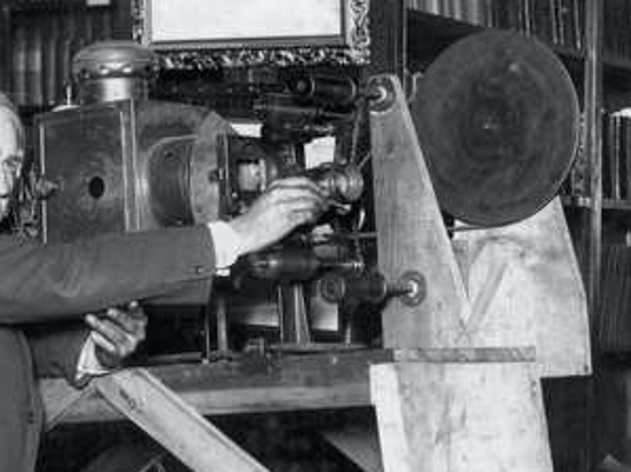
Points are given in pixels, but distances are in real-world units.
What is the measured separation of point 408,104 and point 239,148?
0.22 metres

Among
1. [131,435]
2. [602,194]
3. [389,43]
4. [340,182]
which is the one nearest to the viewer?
[340,182]

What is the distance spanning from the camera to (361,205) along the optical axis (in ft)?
8.52

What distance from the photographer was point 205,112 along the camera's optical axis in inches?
102

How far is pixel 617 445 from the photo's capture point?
654cm

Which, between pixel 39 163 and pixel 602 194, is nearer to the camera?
pixel 39 163

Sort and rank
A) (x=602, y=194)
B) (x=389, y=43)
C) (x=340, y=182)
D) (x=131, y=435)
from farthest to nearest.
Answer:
(x=602, y=194) → (x=389, y=43) → (x=131, y=435) → (x=340, y=182)

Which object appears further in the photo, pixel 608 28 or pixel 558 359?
pixel 608 28

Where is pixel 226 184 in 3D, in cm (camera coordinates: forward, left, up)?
(251, 11, 6)

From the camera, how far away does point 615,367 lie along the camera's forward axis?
6.29 meters

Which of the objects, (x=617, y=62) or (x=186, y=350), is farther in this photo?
(x=617, y=62)

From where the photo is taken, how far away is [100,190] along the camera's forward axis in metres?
2.57

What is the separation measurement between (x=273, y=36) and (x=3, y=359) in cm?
112

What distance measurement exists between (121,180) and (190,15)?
1.11 m

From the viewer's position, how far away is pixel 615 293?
5874 millimetres

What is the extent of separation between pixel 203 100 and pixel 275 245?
25cm

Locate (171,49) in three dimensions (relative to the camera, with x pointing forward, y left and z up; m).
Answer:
(3.38, 0.24, 0.31)

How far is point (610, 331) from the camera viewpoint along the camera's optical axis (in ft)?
19.3

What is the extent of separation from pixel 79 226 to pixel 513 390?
594 millimetres

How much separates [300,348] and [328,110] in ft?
0.99

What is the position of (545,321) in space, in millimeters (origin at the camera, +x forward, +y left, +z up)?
(2535, -284, -106)

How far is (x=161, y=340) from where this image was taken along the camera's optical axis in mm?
2819

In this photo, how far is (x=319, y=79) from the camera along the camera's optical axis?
2.52 m
